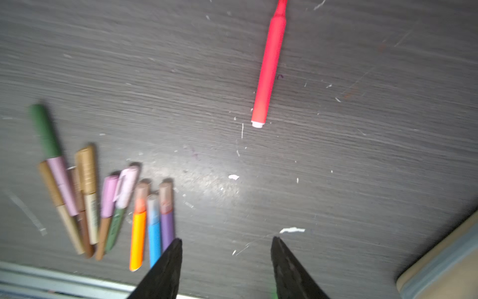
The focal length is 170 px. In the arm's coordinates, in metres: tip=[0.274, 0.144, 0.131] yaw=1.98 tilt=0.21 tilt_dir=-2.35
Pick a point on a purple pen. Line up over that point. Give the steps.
Purple pen: pixel (165, 186)
Where the gripper would land: (235, 166)
Gap right in the image ~ -0.088 m
Gap up in the image ~ -0.024 m
Image right, in the arm's axes = (cos(yaw), sin(yaw)) = (cos(1.98), sin(1.98)) = (-0.398, 0.917)
Image up, in the arm's axes = (-sin(yaw), cos(yaw)) = (-0.917, -0.398)
Move = gap right * image right + gap up * image up = -0.088 * (-0.398, 0.917) + (-0.024) * (-0.917, -0.398) = (0.057, -0.071) m
New position = tip + move = (0.274, 0.144) + (0.057, -0.071) = (0.331, 0.073) m
Length of the move = sqrt(0.057**2 + (-0.071)**2) = 0.091 m
Already lined up (within 0.02 m)? 0.091 >= 0.02, so no
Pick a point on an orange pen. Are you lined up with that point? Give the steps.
Orange pen: pixel (142, 191)
Where the gripper would land: (235, 166)
Gap right in the image ~ -0.118 m
Gap up in the image ~ -0.030 m
Image right, in the arm's axes = (cos(yaw), sin(yaw)) = (cos(1.98), sin(1.98)) = (-0.398, 0.917)
Image up, in the arm's axes = (-sin(yaw), cos(yaw)) = (-0.917, -0.398)
Move = gap right * image right + gap up * image up = -0.118 * (-0.398, 0.917) + (-0.030) * (-0.917, -0.398) = (0.074, -0.096) m
New position = tip + move = (0.274, 0.144) + (0.074, -0.096) = (0.348, 0.048) m
Length of the move = sqrt(0.074**2 + (-0.096)**2) = 0.121 m
Lined up (within 0.02 m)? 0.121 >= 0.02, so no
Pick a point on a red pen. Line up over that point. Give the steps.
Red pen: pixel (277, 21)
Where the gripper would land: (235, 166)
Gap right in the image ~ 0.039 m
Gap up in the image ~ 0.141 m
Image right, in the arm's axes = (cos(yaw), sin(yaw)) = (cos(1.98), sin(1.98)) = (-0.398, 0.917)
Image up, in the arm's axes = (-sin(yaw), cos(yaw)) = (-0.917, -0.398)
Move = gap right * image right + gap up * image up = 0.039 * (-0.398, 0.917) + 0.141 * (-0.917, -0.398) = (-0.145, -0.020) m
New position = tip + move = (0.274, 0.144) + (-0.145, -0.020) = (0.129, 0.124) m
Length of the move = sqrt((-0.145)**2 + (-0.020)**2) = 0.146 m
Already lined up (within 0.02 m)? 0.146 >= 0.02, so no
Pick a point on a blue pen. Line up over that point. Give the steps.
Blue pen: pixel (153, 200)
Where the gripper would land: (235, 166)
Gap right in the image ~ -0.105 m
Gap up in the image ~ -0.043 m
Image right, in the arm's axes = (cos(yaw), sin(yaw)) = (cos(1.98), sin(1.98)) = (-0.398, 0.917)
Image up, in the arm's axes = (-sin(yaw), cos(yaw)) = (-0.917, -0.398)
Move = gap right * image right + gap up * image up = -0.105 * (-0.398, 0.917) + (-0.043) * (-0.917, -0.398) = (0.081, -0.079) m
New position = tip + move = (0.274, 0.144) + (0.081, -0.079) = (0.355, 0.065) m
Length of the move = sqrt(0.081**2 + (-0.079)**2) = 0.113 m
Already lined up (within 0.02 m)? 0.113 >= 0.02, so no
